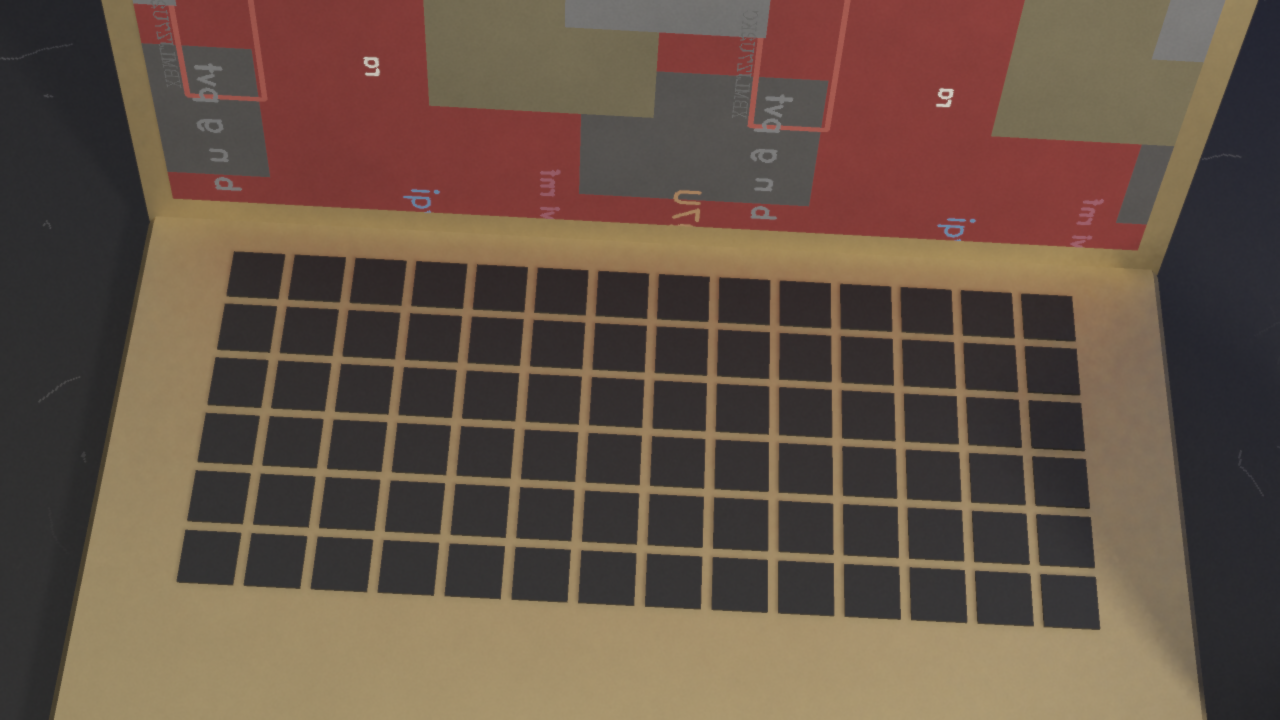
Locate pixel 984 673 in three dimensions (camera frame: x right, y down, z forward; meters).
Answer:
(0.097, 0.088, 0.526)

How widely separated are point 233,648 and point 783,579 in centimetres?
15.6

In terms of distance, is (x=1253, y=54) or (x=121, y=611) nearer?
(x=121, y=611)

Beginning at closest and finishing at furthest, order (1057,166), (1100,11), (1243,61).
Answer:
(1100,11) → (1057,166) → (1243,61)

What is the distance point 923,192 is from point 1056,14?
75 mm

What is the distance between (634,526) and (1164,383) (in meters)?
0.171

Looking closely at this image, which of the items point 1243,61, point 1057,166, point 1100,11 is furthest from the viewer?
point 1243,61

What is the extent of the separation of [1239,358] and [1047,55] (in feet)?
0.428

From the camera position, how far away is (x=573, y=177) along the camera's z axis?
57.2 cm

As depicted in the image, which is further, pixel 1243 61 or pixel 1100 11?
pixel 1243 61

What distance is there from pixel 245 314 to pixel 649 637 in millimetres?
161

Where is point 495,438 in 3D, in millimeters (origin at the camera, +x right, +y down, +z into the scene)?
(-43, 23, 556)

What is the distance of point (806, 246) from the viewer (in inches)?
23.30

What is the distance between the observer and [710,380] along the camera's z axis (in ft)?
1.868

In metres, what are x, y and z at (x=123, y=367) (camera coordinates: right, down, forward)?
(-0.156, 0.002, 0.565)

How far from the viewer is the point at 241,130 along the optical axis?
0.561 m

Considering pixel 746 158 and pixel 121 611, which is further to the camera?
pixel 746 158

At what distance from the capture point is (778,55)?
1.748ft

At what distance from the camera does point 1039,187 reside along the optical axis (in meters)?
0.568

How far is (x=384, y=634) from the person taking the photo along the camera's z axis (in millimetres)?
526

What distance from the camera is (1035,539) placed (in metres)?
0.547

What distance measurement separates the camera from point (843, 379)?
57.0 centimetres

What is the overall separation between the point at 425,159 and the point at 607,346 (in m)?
0.079
